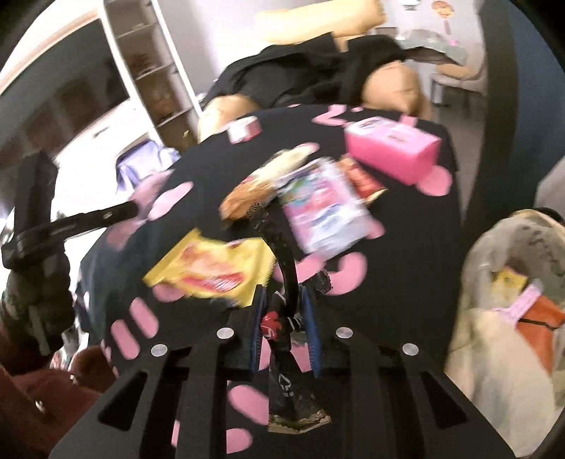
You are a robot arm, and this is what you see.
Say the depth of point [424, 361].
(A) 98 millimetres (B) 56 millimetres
B
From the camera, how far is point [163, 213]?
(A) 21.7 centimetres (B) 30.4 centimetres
B
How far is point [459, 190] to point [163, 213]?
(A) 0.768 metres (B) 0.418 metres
B
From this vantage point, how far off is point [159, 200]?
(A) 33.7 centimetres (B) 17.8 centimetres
A
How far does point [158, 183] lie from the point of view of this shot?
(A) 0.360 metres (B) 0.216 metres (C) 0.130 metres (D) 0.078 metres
B
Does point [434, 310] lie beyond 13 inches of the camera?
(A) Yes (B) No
B
